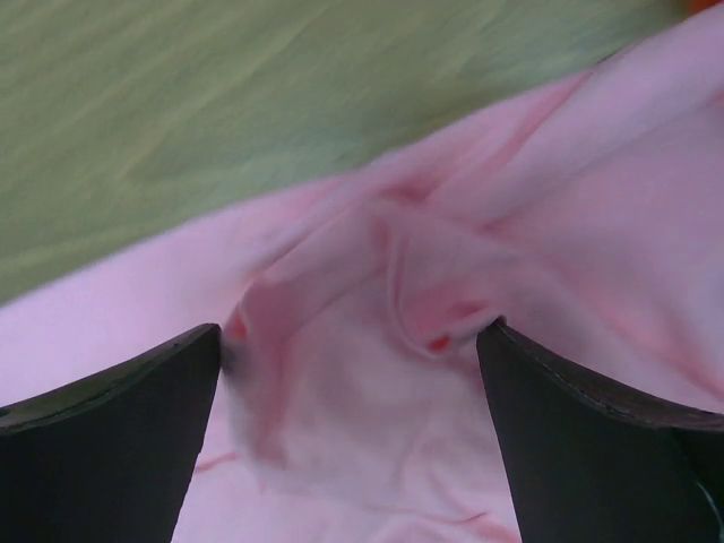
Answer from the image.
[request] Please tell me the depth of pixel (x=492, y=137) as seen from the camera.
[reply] 5.6 inches.
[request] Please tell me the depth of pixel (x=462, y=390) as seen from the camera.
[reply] 6.1 inches.
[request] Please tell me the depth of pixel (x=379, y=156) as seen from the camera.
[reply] 6.1 inches.
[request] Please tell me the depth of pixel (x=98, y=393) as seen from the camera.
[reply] 3.4 inches.
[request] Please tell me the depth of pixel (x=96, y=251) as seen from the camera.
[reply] 7.5 inches.
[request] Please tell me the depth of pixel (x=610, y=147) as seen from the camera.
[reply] 5.3 inches.
